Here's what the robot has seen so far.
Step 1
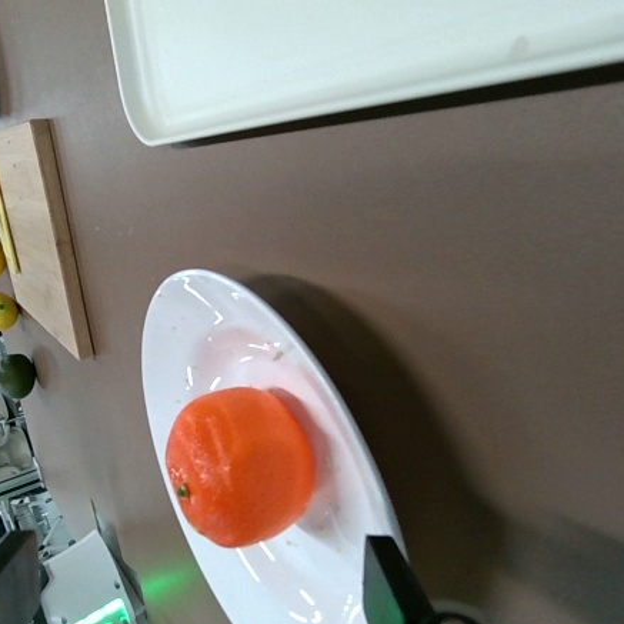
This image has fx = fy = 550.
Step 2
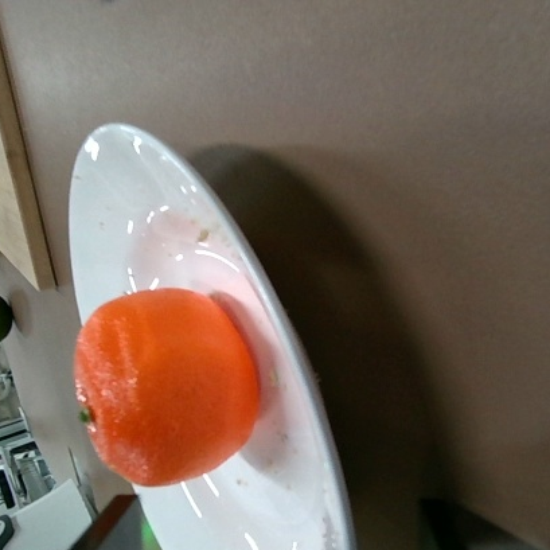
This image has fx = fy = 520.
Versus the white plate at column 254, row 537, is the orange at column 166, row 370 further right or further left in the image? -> left
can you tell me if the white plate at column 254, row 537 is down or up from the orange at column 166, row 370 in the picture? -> down
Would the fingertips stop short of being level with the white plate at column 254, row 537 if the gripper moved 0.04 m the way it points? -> yes
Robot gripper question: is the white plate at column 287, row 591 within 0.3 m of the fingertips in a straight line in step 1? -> yes
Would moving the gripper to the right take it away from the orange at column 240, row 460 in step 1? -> no
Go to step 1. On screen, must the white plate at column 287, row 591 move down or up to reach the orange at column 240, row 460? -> up
